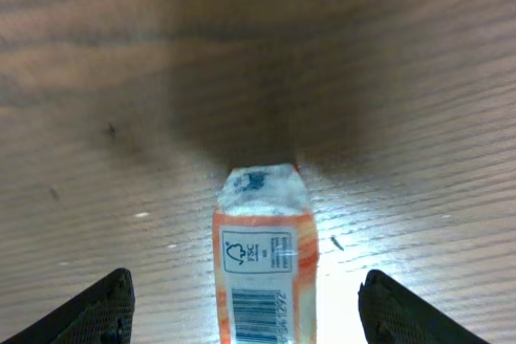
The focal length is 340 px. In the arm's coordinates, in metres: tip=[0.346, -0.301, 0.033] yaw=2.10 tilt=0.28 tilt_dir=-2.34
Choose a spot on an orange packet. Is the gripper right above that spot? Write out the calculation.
Orange packet: pixel (265, 237)
Going straight down, the gripper lands at: (240, 288)
Gap right in the image ~ 0.006 m
Gap up in the image ~ 0.021 m
Image right, in the arm's axes = (cos(yaw), sin(yaw)) = (cos(2.10), sin(2.10)) = (-0.505, 0.863)
Image up, in the arm's axes = (-sin(yaw), cos(yaw)) = (-0.863, -0.505)
Move = gap right * image right + gap up * image up = 0.006 * (-0.505, 0.863) + 0.021 * (-0.863, -0.505) = (-0.021, -0.005) m
New position = tip + move = (0.346, -0.301) + (-0.021, -0.005) = (0.325, -0.306) m
Length of the move = sqrt((-0.021)**2 + (-0.005)**2) = 0.022 m
Lined up (within 0.02 m)? 0.022 >= 0.02, so no
